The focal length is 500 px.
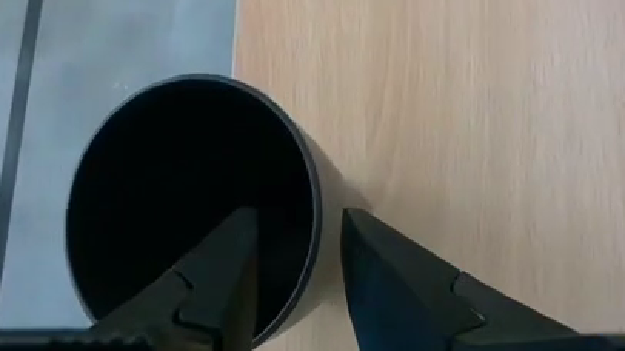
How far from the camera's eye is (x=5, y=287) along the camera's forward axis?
1.653 m

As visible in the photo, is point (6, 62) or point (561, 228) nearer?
point (561, 228)

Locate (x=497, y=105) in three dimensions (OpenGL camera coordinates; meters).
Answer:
(0.085, 0.033, -0.238)

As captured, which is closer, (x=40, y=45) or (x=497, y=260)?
(x=497, y=260)

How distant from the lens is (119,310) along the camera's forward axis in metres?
0.061

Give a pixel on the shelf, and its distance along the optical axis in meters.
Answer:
(459, 50), 0.246 meters

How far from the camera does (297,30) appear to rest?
10.64 inches

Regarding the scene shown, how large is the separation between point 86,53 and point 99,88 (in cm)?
16.3

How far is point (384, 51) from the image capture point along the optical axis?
0.839 feet

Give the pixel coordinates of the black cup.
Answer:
(190, 194)

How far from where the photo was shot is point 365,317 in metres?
0.092

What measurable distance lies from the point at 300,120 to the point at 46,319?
1642 mm

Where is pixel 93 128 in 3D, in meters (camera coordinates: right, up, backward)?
(-0.750, 0.160, -1.628)

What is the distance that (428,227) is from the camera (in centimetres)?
24.1

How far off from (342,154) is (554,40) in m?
0.110

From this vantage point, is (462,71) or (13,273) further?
(13,273)

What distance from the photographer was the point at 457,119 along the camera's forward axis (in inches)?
9.55

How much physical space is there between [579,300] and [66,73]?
1.847 meters

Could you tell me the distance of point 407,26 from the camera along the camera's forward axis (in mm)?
254
